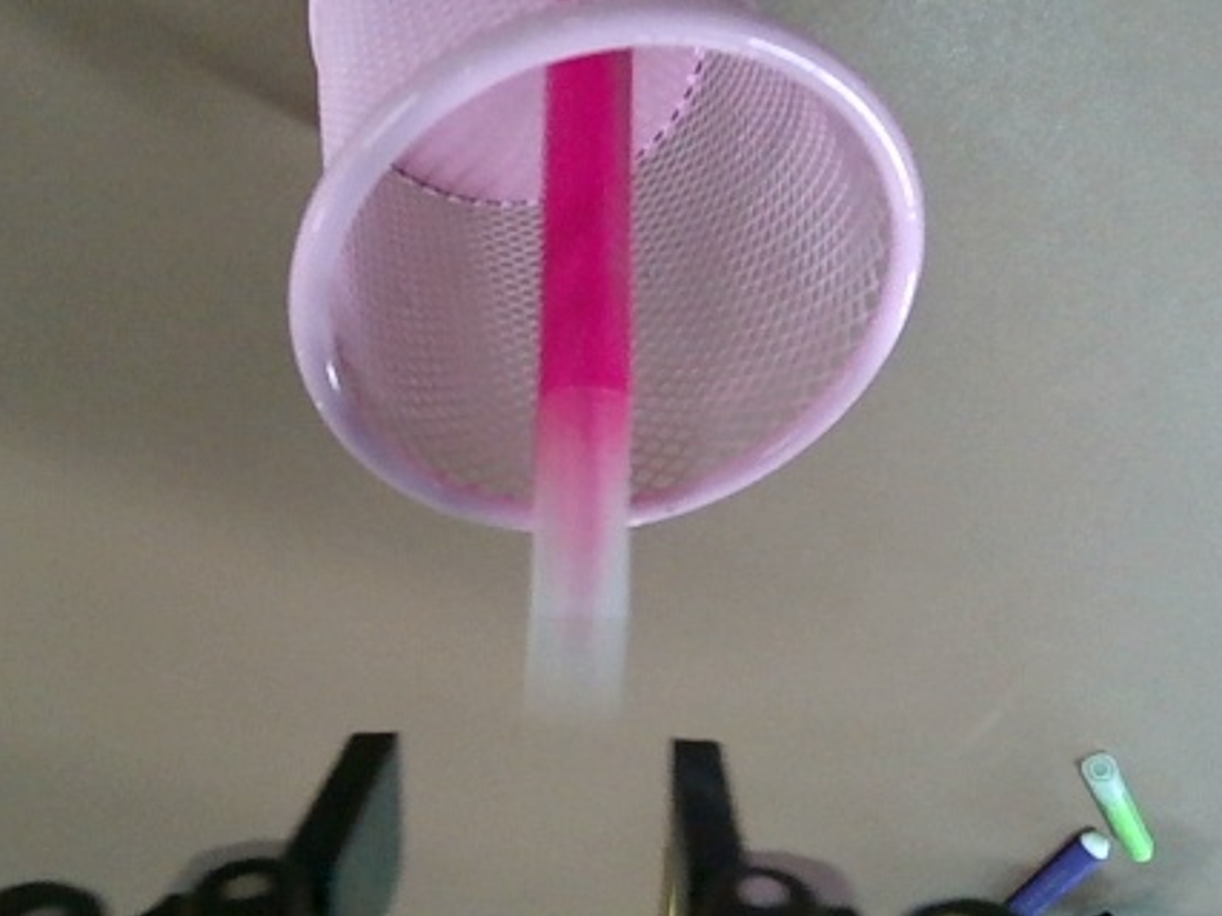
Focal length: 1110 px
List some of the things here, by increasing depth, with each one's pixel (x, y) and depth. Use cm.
1. pink marker: [579, 608], 14.6 cm
2. green marker: [1103, 777], 53.4 cm

